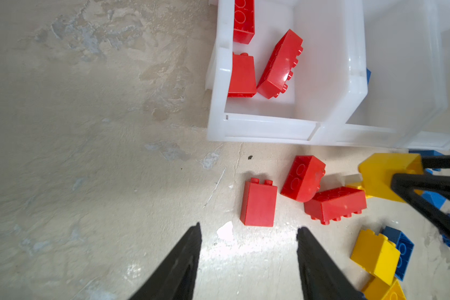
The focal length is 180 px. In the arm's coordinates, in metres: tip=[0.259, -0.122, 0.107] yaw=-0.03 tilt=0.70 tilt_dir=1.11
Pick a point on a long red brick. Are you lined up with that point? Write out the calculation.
Long red brick: pixel (335, 203)
Spot straight below the gripper: (217, 204)
Gap right in the picture ~ 0.120 m
Gap up in the picture ~ -0.001 m
Picture right, in the arm's axes = (cos(yaw), sin(yaw)) = (cos(-0.03), sin(-0.03)) = (1.000, -0.030)
Picture up, in the arm's axes = (-sin(yaw), cos(yaw)) = (0.030, 1.000)
Move = gap right * picture right + gap up * picture up = 0.120 * (1.000, -0.030) + (-0.001) * (0.030, 1.000) = (0.120, -0.005) m
Goal = tip + move = (0.259, -0.122) + (0.120, -0.005) = (0.379, -0.127) m
Length of the move = sqrt(0.120**2 + (-0.005)**2) = 0.120 m
Lined up (within 0.02 m)? 0.120 >= 0.02, so no
